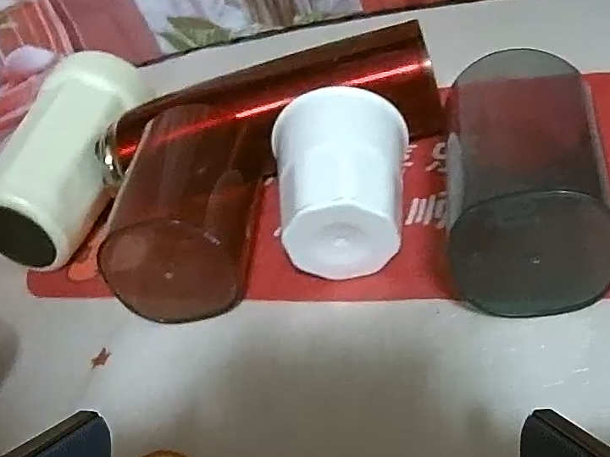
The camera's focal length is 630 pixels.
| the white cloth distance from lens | 20.8 cm |
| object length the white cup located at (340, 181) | 8.6 cm |
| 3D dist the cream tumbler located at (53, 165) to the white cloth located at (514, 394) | 28.0 cm |
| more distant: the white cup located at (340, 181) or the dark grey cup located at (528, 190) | the white cup |
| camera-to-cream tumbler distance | 34.3 cm |
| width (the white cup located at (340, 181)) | 5.3 cm |
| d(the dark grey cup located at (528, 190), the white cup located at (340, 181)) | 8.3 cm |
